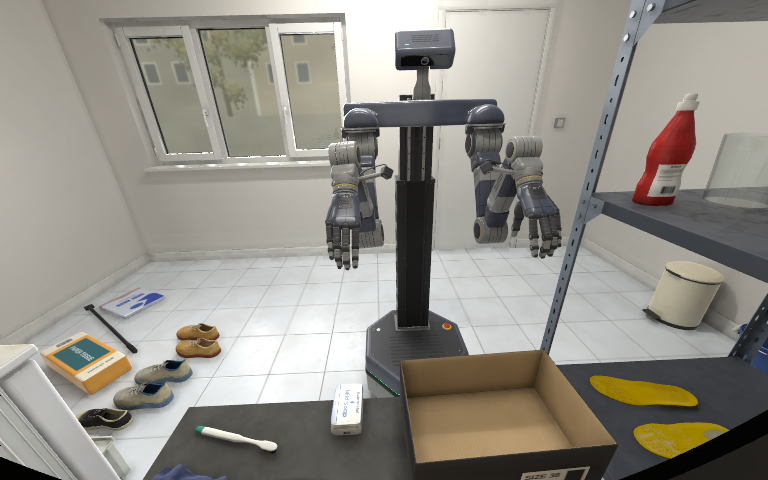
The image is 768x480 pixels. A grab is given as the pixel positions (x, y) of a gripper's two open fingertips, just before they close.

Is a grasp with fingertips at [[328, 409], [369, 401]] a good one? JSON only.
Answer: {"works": true}

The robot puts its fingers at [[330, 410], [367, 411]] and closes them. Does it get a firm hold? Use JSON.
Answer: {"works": true}

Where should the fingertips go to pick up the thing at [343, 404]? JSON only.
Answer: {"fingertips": [[330, 412], [367, 409]]}

